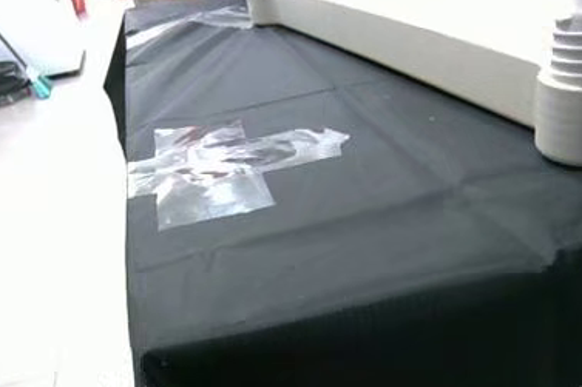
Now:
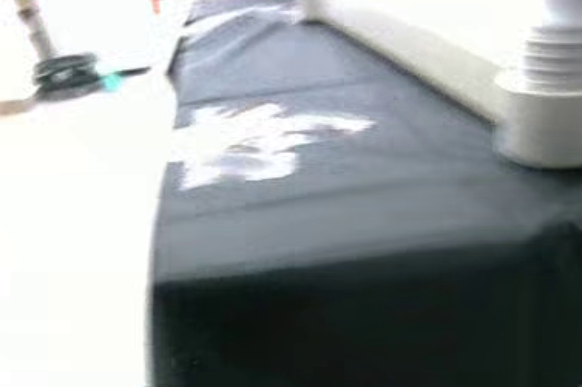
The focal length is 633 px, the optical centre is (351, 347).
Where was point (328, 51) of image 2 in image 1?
[283, 56]
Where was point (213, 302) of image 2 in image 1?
[207, 367]
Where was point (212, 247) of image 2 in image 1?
[198, 301]
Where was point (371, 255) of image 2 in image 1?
[379, 299]
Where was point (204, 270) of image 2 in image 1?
[194, 332]
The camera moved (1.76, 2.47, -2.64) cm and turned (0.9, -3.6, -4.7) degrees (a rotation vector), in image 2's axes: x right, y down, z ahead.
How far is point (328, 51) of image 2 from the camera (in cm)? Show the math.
Match in image 1: (283, 56)
Lens distortion: small
Corrected for the turn = (283, 56) rotated by (-0.9, 3.6, 4.7) degrees = (347, 66)
Parallax in x = 347 - 328 = 19 px
Pixels from centre = 347 - 351 = -4 px
Depth = (focal length × move right - pixels from centre × move ahead) / parallax = (633 × 1.76 - (-4) × (-2.64)) / 19 = (1114.08 - 10.56) / 19 = 1103.52 / 19 = 58.1 cm
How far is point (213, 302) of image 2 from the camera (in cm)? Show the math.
Match in image 1: (207, 367)
Lens distortion: small
Corrected for the turn = (207, 367) rotated by (-0.9, 3.6, 4.7) degrees = (247, 367)
Parallax in y = 367 - 302 = 65 px
Pixels from centre = 367 - 347 = 20 px
Depth = (focal length × move down - pixels from centre × move ahead) / parallax = (633 × 2.47 - 20 × (-2.64)) / 65 = (1563.51 - (-52.8)) / 65 = 1616.31 / 65 = 24.9 cm
